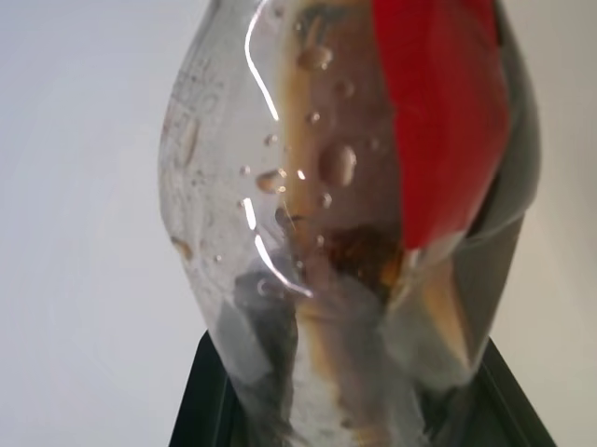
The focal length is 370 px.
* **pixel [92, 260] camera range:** 361 mm
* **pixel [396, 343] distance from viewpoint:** 78 mm
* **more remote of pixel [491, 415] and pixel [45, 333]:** pixel [45, 333]
